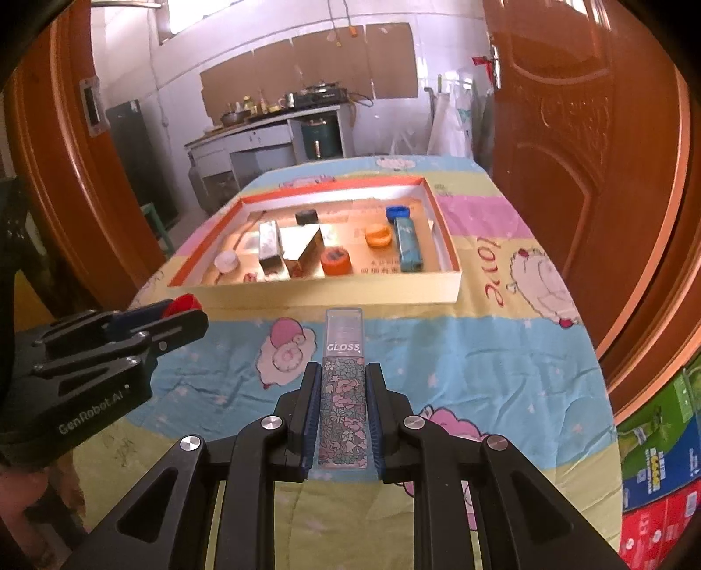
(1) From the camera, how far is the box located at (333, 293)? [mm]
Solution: 229 mm
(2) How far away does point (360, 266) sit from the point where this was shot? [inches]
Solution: 10.7 in
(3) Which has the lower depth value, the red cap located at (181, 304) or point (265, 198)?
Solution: the red cap located at (181, 304)
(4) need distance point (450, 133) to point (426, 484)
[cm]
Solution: 149.4 cm
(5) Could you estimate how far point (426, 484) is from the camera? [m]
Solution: 0.051 m
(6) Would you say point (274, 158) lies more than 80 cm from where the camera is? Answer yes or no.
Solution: yes
